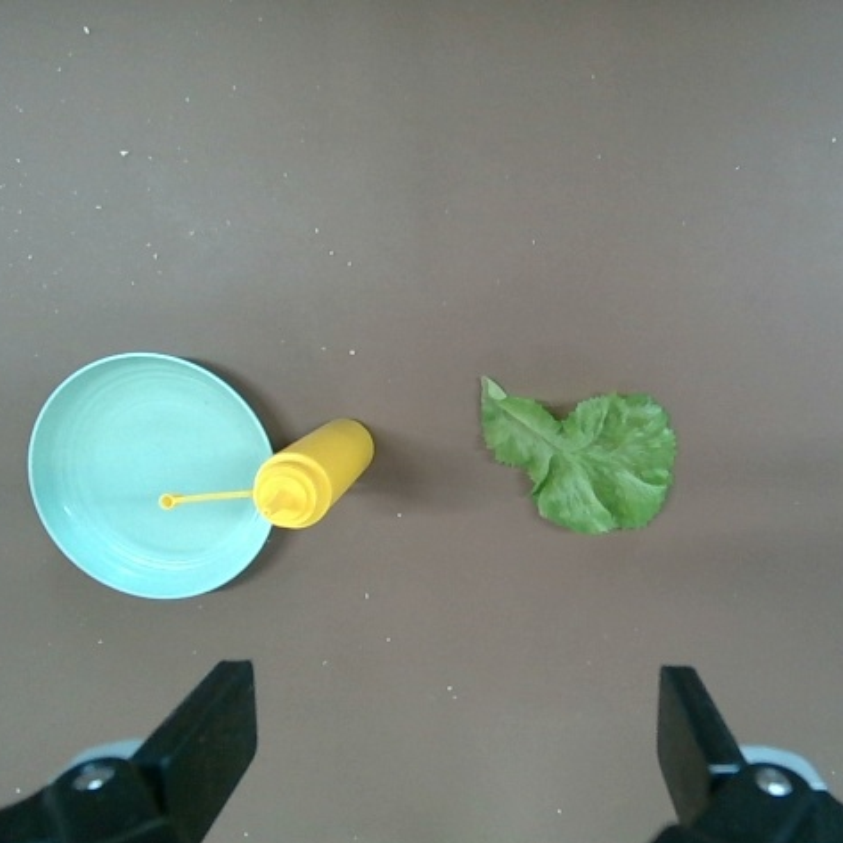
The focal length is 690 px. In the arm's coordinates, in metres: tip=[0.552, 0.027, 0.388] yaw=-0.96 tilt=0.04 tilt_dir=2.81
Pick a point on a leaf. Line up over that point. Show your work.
Leaf: at (597, 464)
Where the gripper would land: (507, 437)
Gap right in the picture ≈ 0.071 m
Gap up in the picture ≈ -0.022 m
Picture right, in the arm's axes = (cos(yaw), sin(yaw)) = (cos(-0.96), sin(-0.96)) = (0.574, -0.819)
Picture up, in the arm's axes = (-sin(yaw), cos(yaw)) = (0.819, 0.574)
Move = gap right × picture right + gap up × picture up = 0.071 × (0.574, -0.819) + (-0.022) × (0.819, 0.574) = (0.023, -0.071) m
Goal = tip + move = (0.552, 0.027) + (0.023, -0.071) = (0.575, -0.044) m
Length of the move = √(0.023² + (-0.071)²) = 0.075 m
Lined up already (within 0.02 m)? 0.075 ≥ 0.02, so no
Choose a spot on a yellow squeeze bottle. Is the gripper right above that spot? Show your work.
Yellow squeeze bottle: at (309, 476)
Where the gripper would land: (507, 437)
Gap right in the picture ≈ -0.112 m
Gap up in the picture ≈ 0.000 m
Picture right, in the arm's axes = (cos(yaw), sin(yaw)) = (cos(-0.96), sin(-0.96)) = (0.574, -0.819)
Picture up, in the arm's axes = (-sin(yaw), cos(yaw)) = (0.819, 0.574)
Move = gap right × picture right + gap up × picture up = -0.112 × (0.574, -0.819) + 0.000 × (0.819, 0.574) = (-0.064, 0.092) m
Goal = tip + move = (0.552, 0.027) + (-0.064, 0.092) = (0.488, 0.119) m
Length of the move = √((-0.064)² + 0.092²) = 0.112 m
Lined up (within 0.02 m)? 0.112 ≥ 0.02, so no
